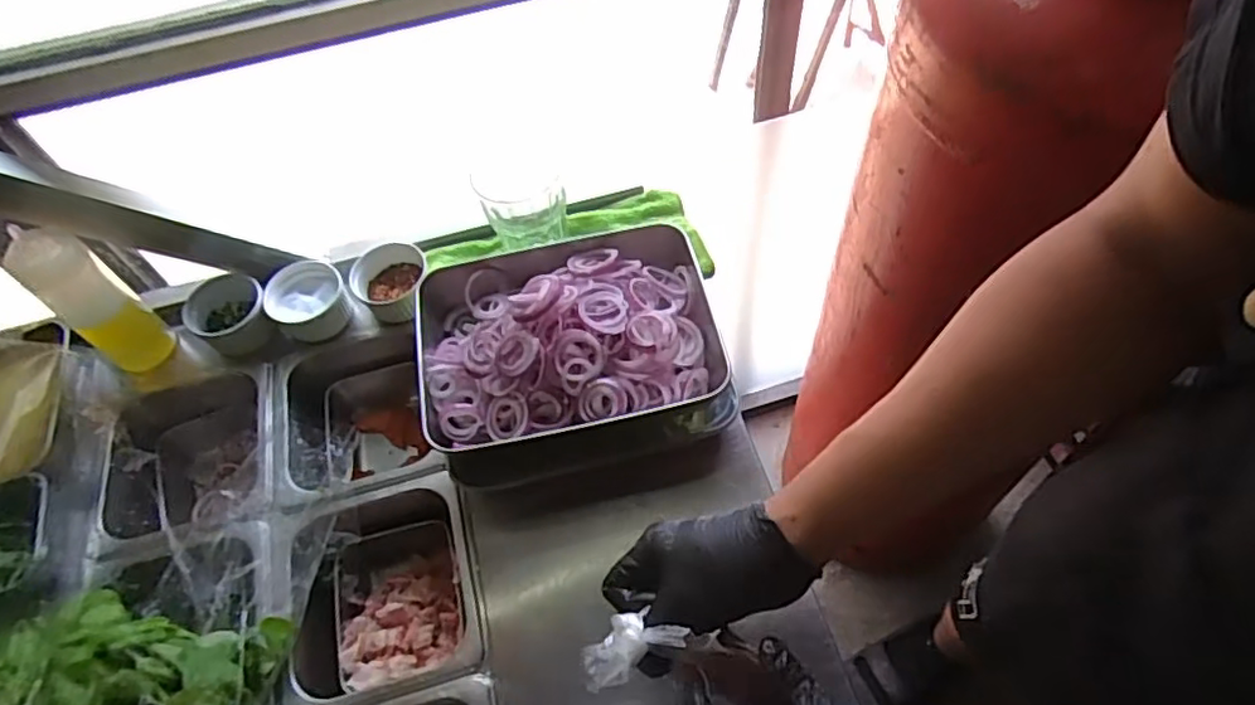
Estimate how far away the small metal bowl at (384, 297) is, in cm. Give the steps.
Edge pixels: (386, 243), (386, 324)
True span: about 8.4 cm
Span in pixels = 324 - 243 = 81 px
Focal length: about 740 px
Depth = focal length * true span / span in pixels = 740 * 8.4 / 81 = 76.7 cm
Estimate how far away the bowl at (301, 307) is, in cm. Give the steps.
Edge pixels: (262, 307), (352, 307)
True span: about 9.2 cm
Span in pixels = 352 - 262 = 90 px
Depth = focal length * true span / span in pixels = 740 * 9.2 / 90 = 75.6 cm
